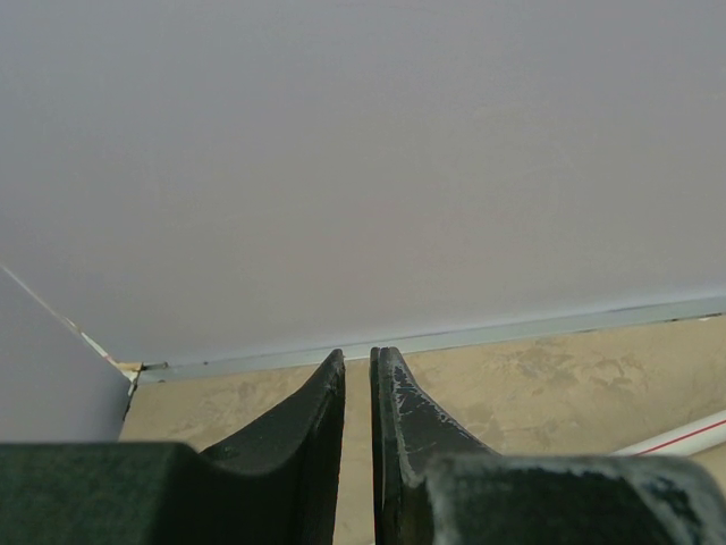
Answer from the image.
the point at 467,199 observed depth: 44 cm.
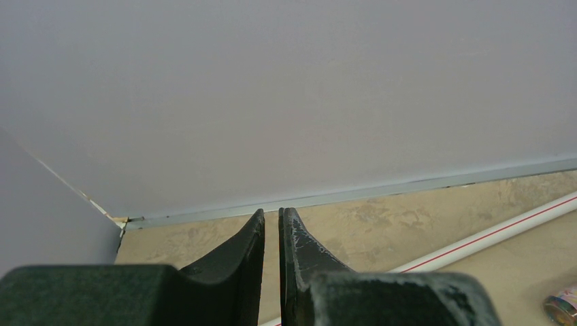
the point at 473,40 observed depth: 37 cm.
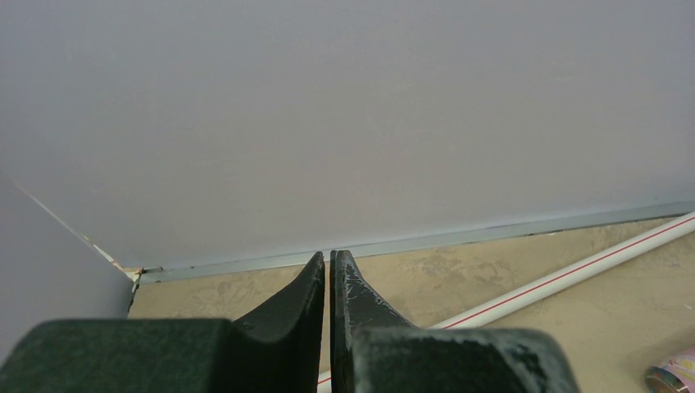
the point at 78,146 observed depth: 41 cm.
